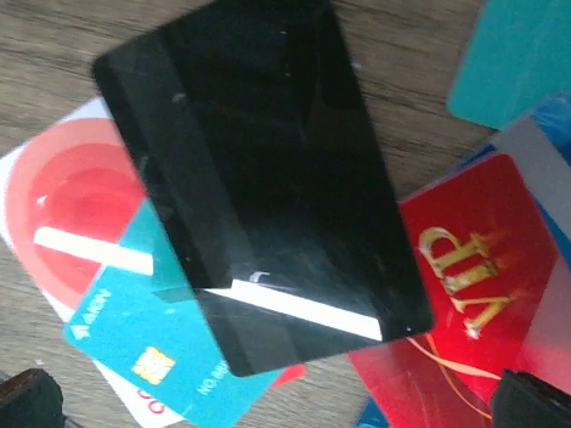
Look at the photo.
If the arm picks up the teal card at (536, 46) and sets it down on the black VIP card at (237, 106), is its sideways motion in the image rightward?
No

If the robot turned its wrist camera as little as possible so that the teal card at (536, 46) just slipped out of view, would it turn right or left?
Left

